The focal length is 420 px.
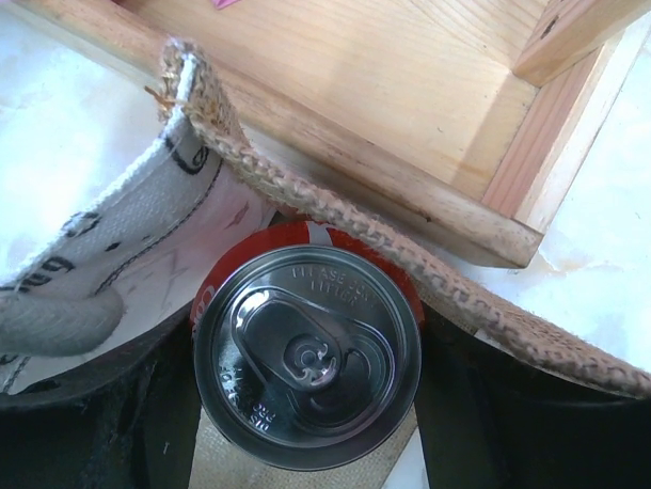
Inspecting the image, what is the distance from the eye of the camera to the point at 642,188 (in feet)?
0.74

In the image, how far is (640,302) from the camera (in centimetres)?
22.3

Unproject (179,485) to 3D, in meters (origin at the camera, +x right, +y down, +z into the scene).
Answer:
(-0.038, 0.063, 0.108)

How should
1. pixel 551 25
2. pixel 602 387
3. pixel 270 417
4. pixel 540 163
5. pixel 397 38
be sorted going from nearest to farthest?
pixel 602 387 → pixel 270 417 → pixel 540 163 → pixel 551 25 → pixel 397 38

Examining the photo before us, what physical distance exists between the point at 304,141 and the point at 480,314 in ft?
0.33

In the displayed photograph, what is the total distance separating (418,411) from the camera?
13.0 cm

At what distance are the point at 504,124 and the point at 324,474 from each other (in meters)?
0.20

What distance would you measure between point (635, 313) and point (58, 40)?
331 mm

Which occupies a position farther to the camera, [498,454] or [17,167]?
[17,167]

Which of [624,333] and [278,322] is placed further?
[624,333]

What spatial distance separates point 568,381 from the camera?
77 mm

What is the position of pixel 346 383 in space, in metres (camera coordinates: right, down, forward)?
(0.005, 0.034, 0.102)

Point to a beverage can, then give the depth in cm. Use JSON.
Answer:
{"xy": [308, 358], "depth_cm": 10.1}

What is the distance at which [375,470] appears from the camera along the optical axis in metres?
0.21

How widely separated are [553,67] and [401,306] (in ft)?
0.53

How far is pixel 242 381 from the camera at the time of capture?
101 millimetres

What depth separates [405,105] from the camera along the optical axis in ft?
0.70

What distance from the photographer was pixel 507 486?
7.1 cm
